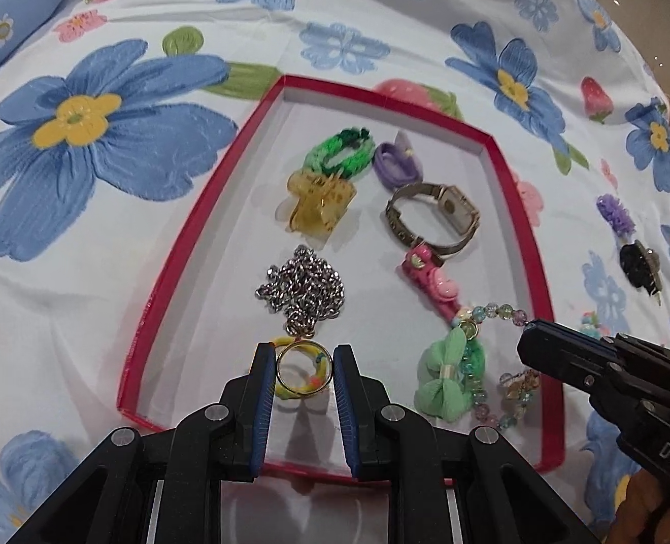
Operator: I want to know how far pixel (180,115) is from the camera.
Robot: 19.6 cm
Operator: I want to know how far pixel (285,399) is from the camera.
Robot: 13.0 cm
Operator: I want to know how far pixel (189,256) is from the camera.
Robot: 14.3 cm
